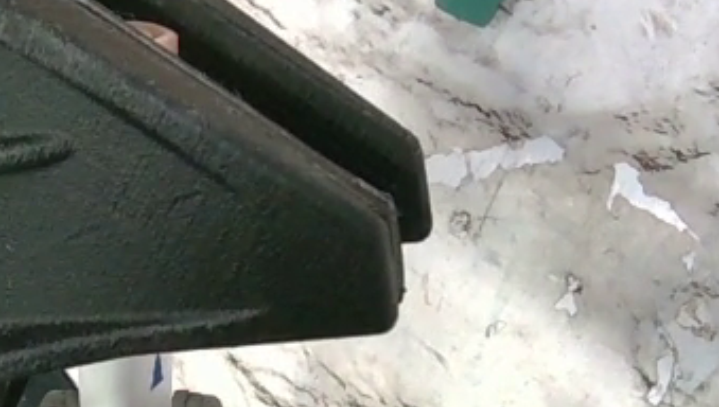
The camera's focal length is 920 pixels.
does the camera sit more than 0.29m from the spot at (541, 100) No
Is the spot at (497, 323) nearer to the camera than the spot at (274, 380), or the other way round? spot at (497, 323)
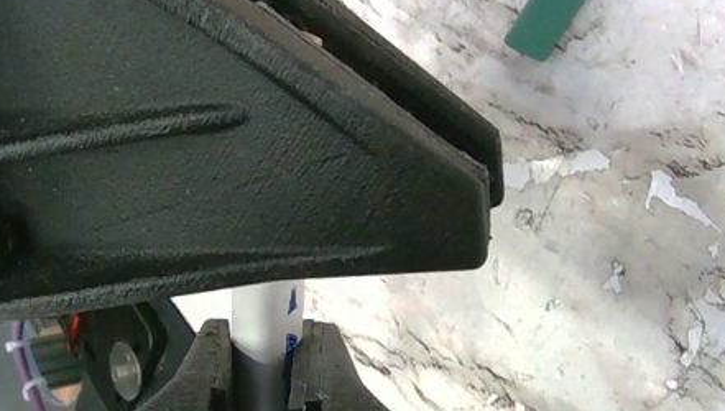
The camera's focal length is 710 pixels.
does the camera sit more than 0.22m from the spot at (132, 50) No
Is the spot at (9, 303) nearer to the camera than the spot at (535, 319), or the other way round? spot at (9, 303)
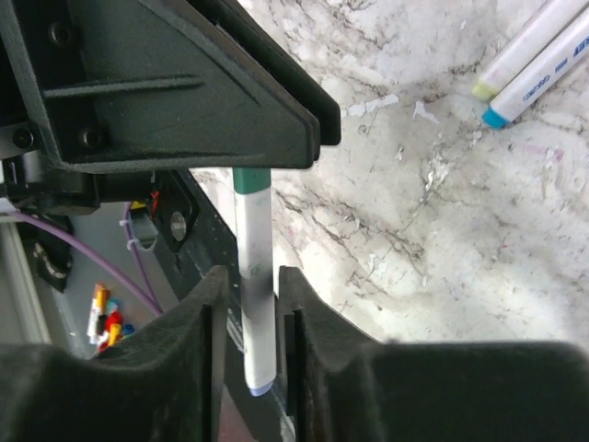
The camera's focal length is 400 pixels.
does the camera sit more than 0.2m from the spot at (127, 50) No
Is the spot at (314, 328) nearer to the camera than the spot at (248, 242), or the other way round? spot at (314, 328)
